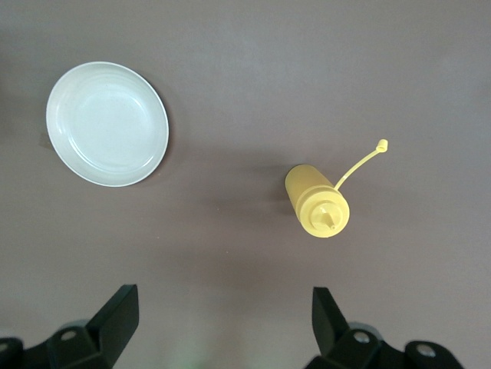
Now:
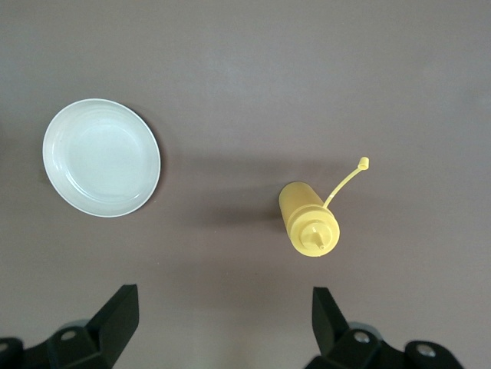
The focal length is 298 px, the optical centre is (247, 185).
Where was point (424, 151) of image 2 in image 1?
[435, 143]
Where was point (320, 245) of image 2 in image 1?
[331, 225]
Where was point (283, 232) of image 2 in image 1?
[289, 213]
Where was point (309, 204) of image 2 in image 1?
[320, 185]
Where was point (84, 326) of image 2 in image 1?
on the gripper
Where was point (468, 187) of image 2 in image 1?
[473, 183]
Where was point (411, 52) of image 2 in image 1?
[433, 41]
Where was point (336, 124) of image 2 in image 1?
[350, 108]
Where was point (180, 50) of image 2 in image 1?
[197, 18]
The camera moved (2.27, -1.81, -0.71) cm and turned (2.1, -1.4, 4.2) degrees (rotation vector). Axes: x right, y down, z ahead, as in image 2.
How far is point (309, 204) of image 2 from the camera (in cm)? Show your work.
Match in image 1: (320, 185)
Lens distortion: small
Without the rotation = (320, 185) rotated by (-2.1, 1.4, -4.2) degrees = (328, 190)
Parallax in x = 328 − 309 = 19 px
Pixels from centre = 328 − 247 = 81 px
Depth = (focal length × move right − pixels from centre × move ahead) ÷ parallax = (298 × 2.27 − 81 × (-0.71)) ÷ 19 = (676.46 − (-57.51)) ÷ 19 = 733.97 ÷ 19 = 38.6 cm
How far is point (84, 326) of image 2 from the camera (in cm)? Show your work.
Match in image 1: it moves with the camera, so can't triangulate
Depth by eye ≈ 11.3 cm
